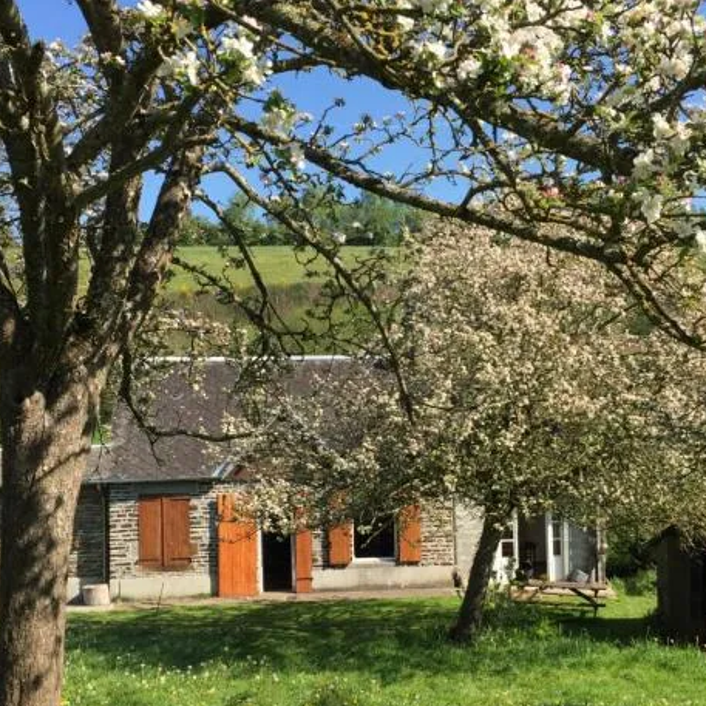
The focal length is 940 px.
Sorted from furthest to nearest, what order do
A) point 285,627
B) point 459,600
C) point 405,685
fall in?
point 459,600 → point 285,627 → point 405,685

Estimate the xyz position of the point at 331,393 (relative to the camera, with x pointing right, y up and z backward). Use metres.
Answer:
(-0.43, -0.81, -19.00)

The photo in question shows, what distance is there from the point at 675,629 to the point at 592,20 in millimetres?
15537

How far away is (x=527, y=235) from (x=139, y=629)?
642 inches

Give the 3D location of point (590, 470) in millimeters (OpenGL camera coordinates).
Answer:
(3953, -1950, -15501)

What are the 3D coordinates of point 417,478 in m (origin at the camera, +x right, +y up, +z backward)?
(1.08, -2.09, -15.67)

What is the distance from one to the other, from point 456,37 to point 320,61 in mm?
865

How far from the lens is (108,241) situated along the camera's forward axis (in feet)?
19.0

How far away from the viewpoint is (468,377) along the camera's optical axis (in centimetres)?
1588

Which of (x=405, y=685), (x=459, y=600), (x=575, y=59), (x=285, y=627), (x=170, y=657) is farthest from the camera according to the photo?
(x=459, y=600)

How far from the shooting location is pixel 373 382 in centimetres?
1804

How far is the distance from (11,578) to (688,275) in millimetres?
4716

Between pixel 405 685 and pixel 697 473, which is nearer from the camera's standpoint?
pixel 405 685

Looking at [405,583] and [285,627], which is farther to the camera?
[405,583]

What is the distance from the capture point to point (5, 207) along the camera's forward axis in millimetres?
8585

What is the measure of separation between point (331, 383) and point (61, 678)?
46.5 feet

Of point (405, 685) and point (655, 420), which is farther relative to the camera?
point (655, 420)

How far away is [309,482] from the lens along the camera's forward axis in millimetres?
17436

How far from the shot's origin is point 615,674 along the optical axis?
43.3ft

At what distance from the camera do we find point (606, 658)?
45.9 ft

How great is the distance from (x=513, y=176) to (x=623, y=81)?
82cm

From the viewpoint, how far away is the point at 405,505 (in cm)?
1625

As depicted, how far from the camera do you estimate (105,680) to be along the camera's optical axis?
12905 mm
